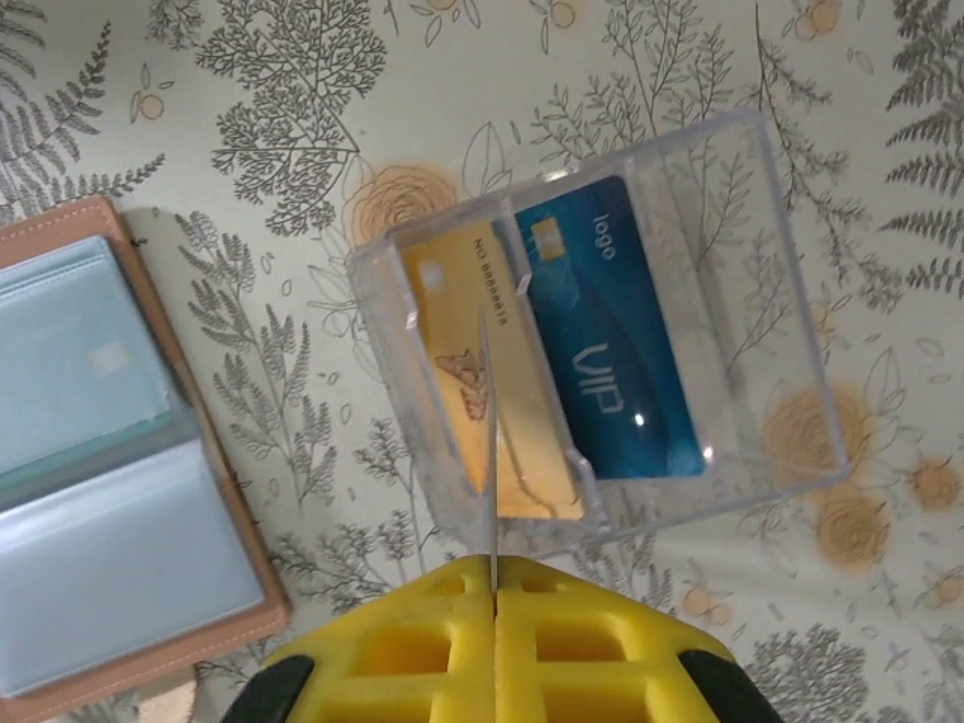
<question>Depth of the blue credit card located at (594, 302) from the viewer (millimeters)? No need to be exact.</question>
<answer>About 163 mm.</answer>
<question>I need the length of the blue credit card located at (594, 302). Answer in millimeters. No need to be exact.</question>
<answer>About 82 mm.</answer>
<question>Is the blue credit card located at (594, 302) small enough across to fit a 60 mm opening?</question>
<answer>Yes.</answer>
